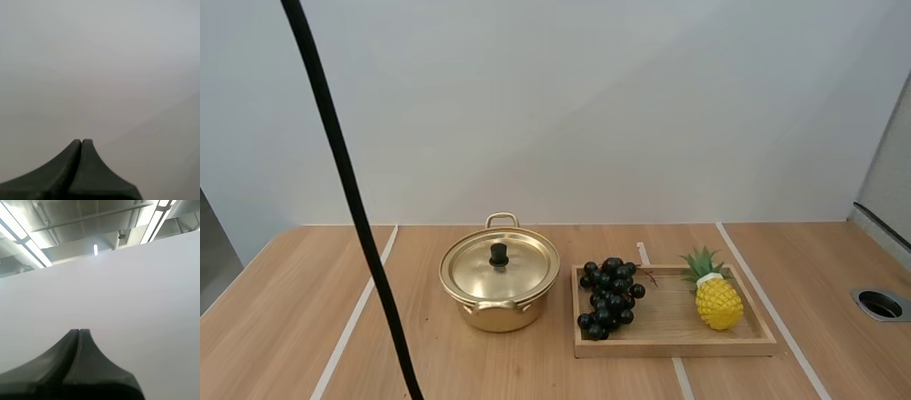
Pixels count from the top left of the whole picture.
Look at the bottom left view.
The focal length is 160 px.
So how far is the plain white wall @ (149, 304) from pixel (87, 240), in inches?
Estimated: 116.7 inches.
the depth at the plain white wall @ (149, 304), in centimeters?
It's 50.7 centimeters away.
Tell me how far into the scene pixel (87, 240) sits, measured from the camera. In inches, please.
125.8 inches or so.
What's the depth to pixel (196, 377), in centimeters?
Maybe 48.0 centimeters.
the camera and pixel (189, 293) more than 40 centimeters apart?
yep
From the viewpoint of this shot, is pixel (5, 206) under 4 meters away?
yep
